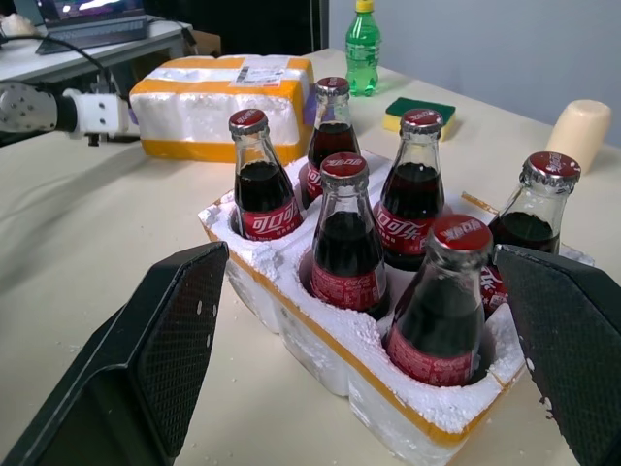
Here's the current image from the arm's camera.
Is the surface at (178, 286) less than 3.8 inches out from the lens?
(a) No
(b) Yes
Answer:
b
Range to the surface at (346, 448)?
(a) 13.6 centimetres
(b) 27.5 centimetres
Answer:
b
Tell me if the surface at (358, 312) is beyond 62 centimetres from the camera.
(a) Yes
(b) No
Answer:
b
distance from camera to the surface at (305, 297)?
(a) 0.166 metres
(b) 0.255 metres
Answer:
b
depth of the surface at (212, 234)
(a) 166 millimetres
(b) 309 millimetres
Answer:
b
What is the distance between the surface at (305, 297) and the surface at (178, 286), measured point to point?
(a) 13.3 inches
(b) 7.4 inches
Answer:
b
